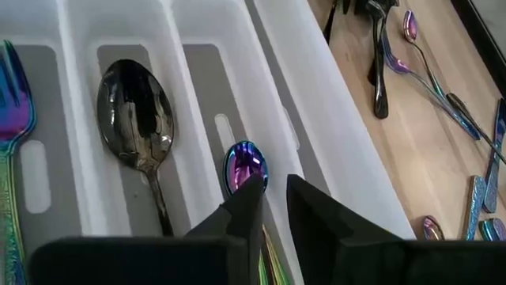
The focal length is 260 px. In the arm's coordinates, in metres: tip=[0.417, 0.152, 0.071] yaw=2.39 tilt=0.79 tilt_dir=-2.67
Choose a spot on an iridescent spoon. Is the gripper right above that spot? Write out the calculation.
Iridescent spoon: pixel (243, 167)
Where the gripper would land: (230, 208)
Error right in the image ≈ 0.002 m
Error up in the image ≈ 0.024 m
Image right, in the arm's axes = (cos(yaw), sin(yaw)) = (cos(2.39), sin(2.39)) = (-0.731, 0.683)
Image up, in the arm's axes = (-sin(yaw), cos(yaw)) = (-0.683, -0.731)
Move = error right × image right + error up × image up = 0.002 × (-0.731, 0.683) + 0.024 × (-0.683, -0.731) = (-0.018, -0.016) m
Target = tip + move = (0.417, 0.152) + (-0.018, -0.016) = (0.399, 0.136) m
Distance to move = √((-0.018)² + (-0.016)²) = 0.024 m
Lined up (within 0.02 m)? 0.024 ≥ 0.02, so no
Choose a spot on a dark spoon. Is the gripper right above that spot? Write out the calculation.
Dark spoon: pixel (136, 112)
Where the gripper would land: (230, 208)
Error right in the image ≈ -0.066 m
Error up in the image ≈ 0.050 m
Image right, in the arm's axes = (cos(yaw), sin(yaw)) = (cos(2.39), sin(2.39)) = (-0.731, 0.683)
Image up, in the arm's axes = (-sin(yaw), cos(yaw)) = (-0.683, -0.731)
Move = error right × image right + error up × image up = -0.066 × (-0.731, 0.683) + 0.050 × (-0.683, -0.731) = (0.014, -0.082) m
Target = tip + move = (0.417, 0.152) + (0.014, -0.082) = (0.431, 0.070) m
Distance to move = √(0.014² + (-0.082)²) = 0.083 m
Lined up (within 0.02 m)? 0.083 ≥ 0.02, so no
